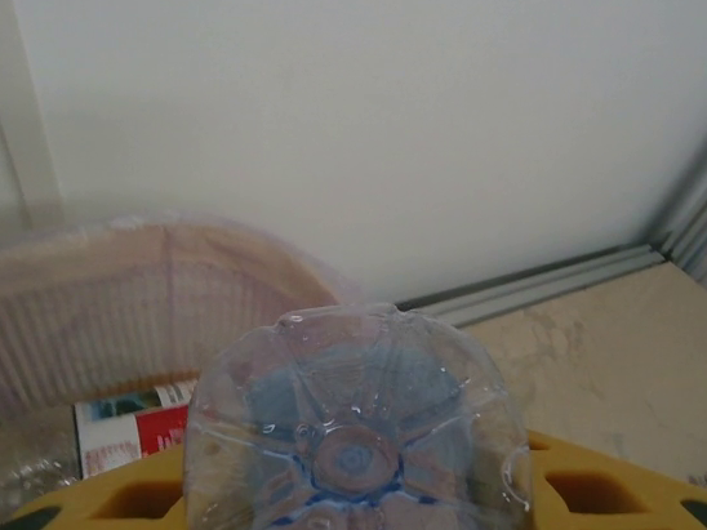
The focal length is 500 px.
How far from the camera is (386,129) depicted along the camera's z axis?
0.495 meters

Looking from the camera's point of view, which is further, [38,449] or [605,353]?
[605,353]

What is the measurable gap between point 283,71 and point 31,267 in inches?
10.23

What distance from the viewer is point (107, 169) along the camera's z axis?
0.401 m

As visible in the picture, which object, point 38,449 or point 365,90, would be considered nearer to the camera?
point 38,449

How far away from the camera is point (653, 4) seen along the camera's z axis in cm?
54.1

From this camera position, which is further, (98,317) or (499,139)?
(499,139)

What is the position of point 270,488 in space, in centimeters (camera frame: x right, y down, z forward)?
(-1.1, 2.9, 6.4)

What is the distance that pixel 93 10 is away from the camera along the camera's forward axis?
0.324 m

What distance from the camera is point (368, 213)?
0.566 metres

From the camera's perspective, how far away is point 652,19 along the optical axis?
557 mm

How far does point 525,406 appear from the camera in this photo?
566 mm

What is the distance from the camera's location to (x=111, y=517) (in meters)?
0.067

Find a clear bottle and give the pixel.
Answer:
(354, 458)

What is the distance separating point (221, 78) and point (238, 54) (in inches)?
0.88

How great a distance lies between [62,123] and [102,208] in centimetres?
8.1

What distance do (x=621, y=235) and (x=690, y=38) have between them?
0.375 meters

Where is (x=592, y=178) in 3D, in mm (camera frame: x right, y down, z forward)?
(350, -126, 727)
